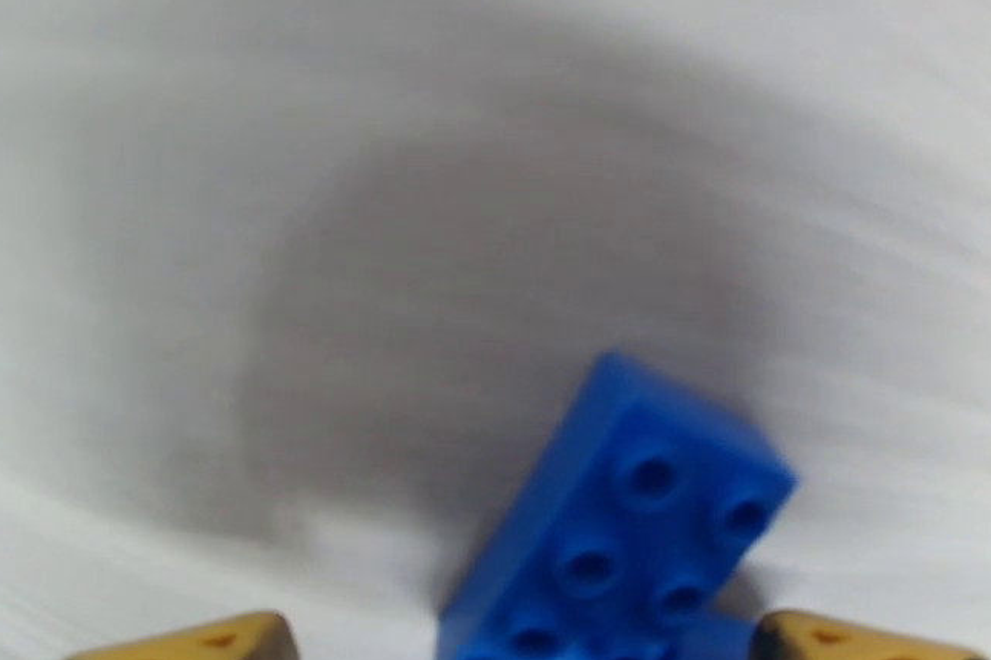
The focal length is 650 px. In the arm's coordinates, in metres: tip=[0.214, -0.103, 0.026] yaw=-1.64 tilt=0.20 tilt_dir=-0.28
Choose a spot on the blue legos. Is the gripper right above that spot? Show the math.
Blue legos: pixel (618, 555)
Spot straight below the gripper: (524, 653)
Offset right in the picture ~ 0.013 m
Offset up in the picture ~ 0.020 m
Picture right, in the arm's axes = (cos(yaw), sin(yaw)) = (cos(-1.64), sin(-1.64)) = (-0.069, -0.998)
Picture up, in the arm's axes = (-sin(yaw), cos(yaw)) = (0.998, -0.069)
Move = offset right * picture right + offset up * picture up = 0.013 * (-0.069, -0.998) + 0.020 * (0.998, -0.069) = (0.019, -0.014) m
Goal = tip + move = (0.214, -0.103) + (0.019, -0.014) = (0.233, -0.117) m
Distance to move = sqrt(0.019**2 + (-0.014)**2) = 0.024 m
Lined up (within 0.02 m)? 0.024 >= 0.02, so no
